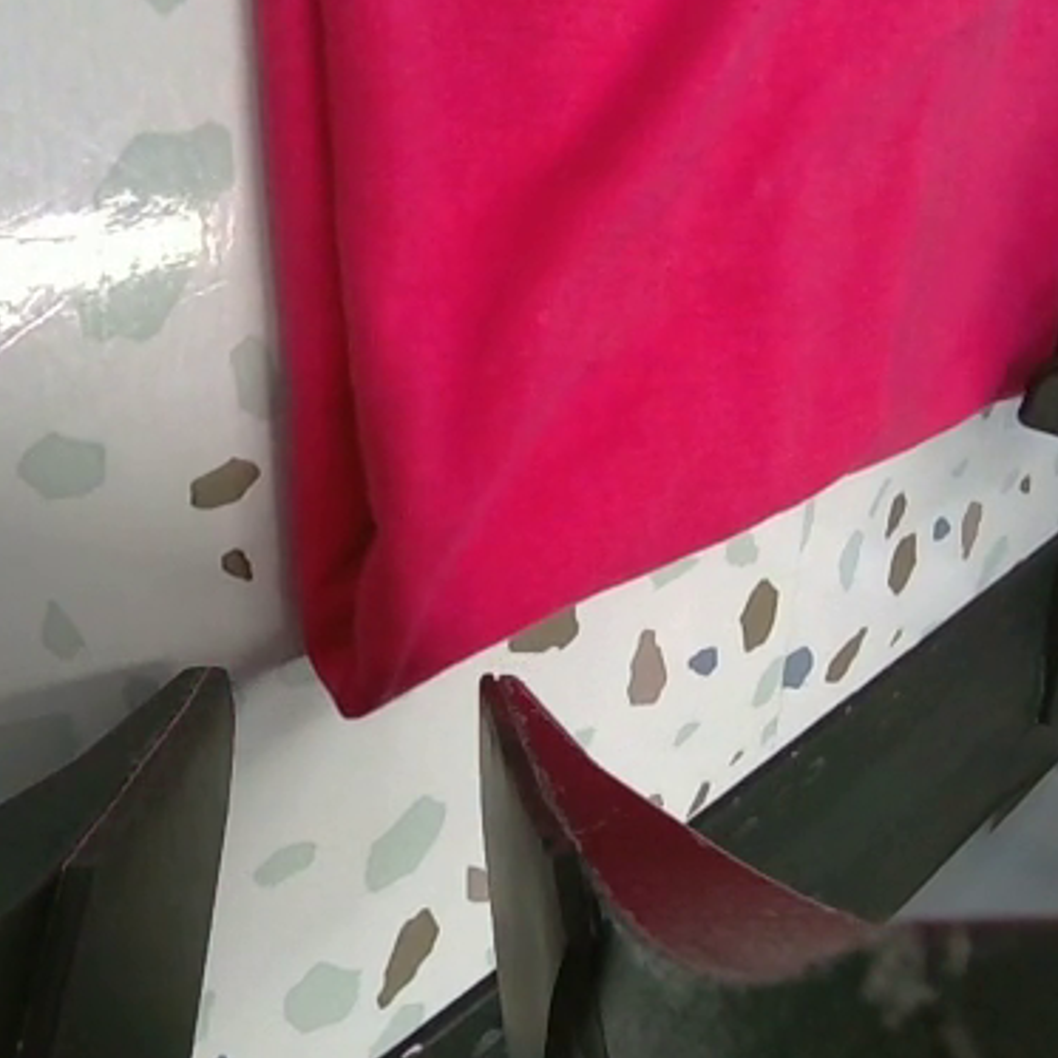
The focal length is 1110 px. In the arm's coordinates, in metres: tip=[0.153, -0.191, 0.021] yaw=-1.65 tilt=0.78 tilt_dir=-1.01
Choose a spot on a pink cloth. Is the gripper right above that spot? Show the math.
Pink cloth: pixel (682, 129)
Going straight down, the gripper lands at: (327, 673)
Gap right in the picture ~ 0.058 m
Gap up in the picture ~ 0.069 m
Picture right, in the arm's axes = (cos(yaw), sin(yaw)) = (cos(-1.65), sin(-1.65)) = (-0.079, -0.997)
Picture up, in the arm's axes = (-sin(yaw), cos(yaw)) = (0.997, -0.079)
Move = gap right * picture right + gap up * picture up = 0.058 * (-0.079, -0.997) + 0.069 * (0.997, -0.079) = (0.064, -0.063) m
New position = tip + move = (0.153, -0.191) + (0.064, -0.063) = (0.217, -0.254) m
Length of the move = sqrt(0.064**2 + (-0.063)**2) = 0.090 m
Lined up (within 0.02 m)? 0.090 >= 0.02, so no
